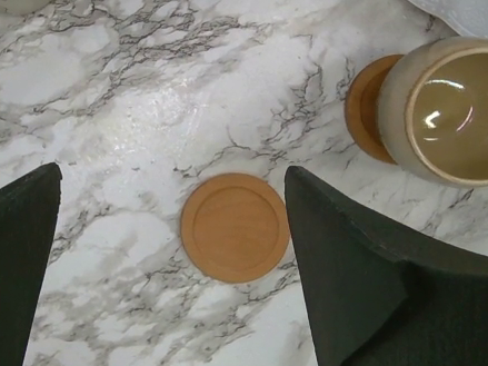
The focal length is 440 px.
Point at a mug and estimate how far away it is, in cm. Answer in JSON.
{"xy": [460, 101], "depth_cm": 30.9}
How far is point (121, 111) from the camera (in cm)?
36.6
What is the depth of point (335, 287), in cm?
9.9
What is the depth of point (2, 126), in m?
0.369
